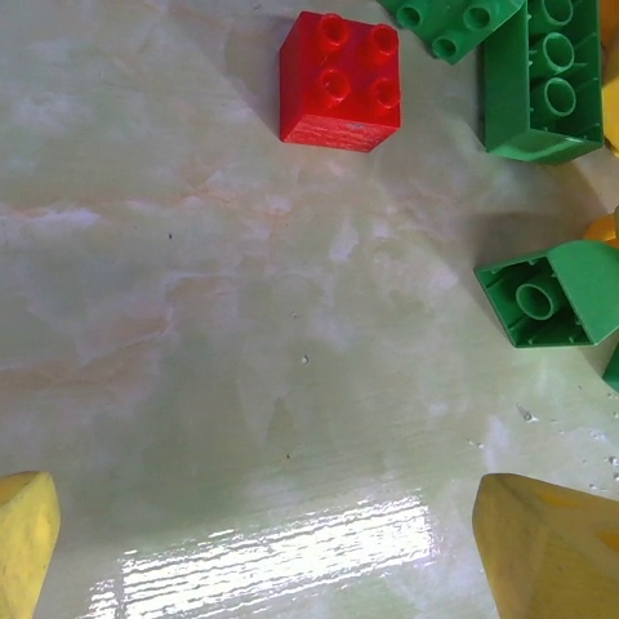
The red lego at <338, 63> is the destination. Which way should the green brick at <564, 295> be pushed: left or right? Left
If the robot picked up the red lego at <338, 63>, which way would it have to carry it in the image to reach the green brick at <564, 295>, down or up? Down
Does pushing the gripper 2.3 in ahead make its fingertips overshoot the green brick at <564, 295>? Nope
